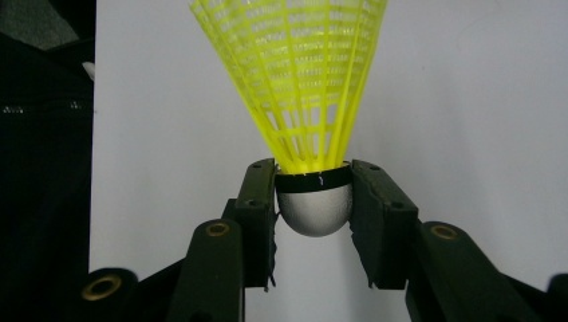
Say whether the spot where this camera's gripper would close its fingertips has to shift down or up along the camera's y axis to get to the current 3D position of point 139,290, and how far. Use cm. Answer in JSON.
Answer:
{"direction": "down", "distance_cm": 1.9}

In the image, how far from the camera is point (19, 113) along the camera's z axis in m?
0.281

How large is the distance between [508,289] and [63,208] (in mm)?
315

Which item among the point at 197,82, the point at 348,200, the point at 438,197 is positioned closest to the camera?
the point at 348,200

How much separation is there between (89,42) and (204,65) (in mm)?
341

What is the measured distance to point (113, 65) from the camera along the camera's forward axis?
0.787ft

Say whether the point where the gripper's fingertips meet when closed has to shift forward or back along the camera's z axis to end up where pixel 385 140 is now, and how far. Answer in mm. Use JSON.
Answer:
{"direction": "forward", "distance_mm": 98}

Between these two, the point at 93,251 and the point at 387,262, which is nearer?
the point at 387,262

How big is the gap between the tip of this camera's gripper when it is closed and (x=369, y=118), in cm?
12.2

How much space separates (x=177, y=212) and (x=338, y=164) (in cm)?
15.2

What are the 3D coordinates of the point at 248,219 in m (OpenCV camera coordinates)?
(-0.009, 0.015, 0.073)

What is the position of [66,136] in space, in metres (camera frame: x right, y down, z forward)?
(-0.207, -0.023, 0.275)

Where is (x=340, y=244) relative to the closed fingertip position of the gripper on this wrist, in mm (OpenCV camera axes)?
(29, 49, 82)

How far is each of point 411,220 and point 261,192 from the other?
0.128 ft

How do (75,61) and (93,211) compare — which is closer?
(93,211)

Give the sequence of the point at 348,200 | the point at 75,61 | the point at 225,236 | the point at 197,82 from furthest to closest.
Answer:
the point at 75,61 > the point at 197,82 > the point at 348,200 > the point at 225,236

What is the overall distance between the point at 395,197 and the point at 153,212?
182 mm

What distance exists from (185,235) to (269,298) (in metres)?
0.072

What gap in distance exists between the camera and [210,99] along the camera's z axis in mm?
227

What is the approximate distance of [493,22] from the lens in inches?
9.08

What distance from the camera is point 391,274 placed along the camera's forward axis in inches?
2.98

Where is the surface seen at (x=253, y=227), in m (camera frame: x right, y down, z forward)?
(-0.007, 0.017, 0.073)

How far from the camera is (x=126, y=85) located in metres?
0.235

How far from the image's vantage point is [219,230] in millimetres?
72

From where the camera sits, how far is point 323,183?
0.288 ft

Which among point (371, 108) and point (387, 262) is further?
point (371, 108)

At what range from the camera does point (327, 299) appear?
0.186 meters
